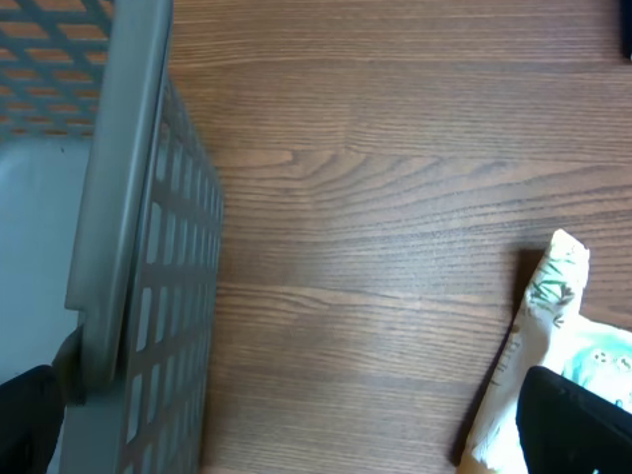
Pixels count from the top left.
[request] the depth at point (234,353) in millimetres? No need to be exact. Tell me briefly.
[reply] Relative to the camera, point (234,353) sits at a depth of 374 millimeters.
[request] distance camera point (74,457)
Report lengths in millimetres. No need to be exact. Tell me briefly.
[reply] From the lens, point (74,457) is about 122 millimeters away.
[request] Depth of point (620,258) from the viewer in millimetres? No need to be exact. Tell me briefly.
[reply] Seen from the camera, point (620,258) lies at a depth of 377 millimeters.
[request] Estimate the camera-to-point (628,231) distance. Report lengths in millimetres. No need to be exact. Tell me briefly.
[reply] In this image, the depth of point (628,231) is roughly 379 millimeters.
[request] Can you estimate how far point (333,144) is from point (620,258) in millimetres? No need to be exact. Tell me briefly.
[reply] The distance separating point (620,258) and point (333,144) is roughly 258 millimeters.
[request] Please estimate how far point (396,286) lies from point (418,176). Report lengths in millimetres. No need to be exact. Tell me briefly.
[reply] Between point (396,286) and point (418,176), the distance is 98 millimeters.
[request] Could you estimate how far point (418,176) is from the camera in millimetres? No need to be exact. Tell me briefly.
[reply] The camera sees point (418,176) at a depth of 388 millimeters.
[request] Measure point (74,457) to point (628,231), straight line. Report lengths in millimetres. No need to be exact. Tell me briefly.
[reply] Between point (74,457) and point (628,231), the distance is 424 millimeters.
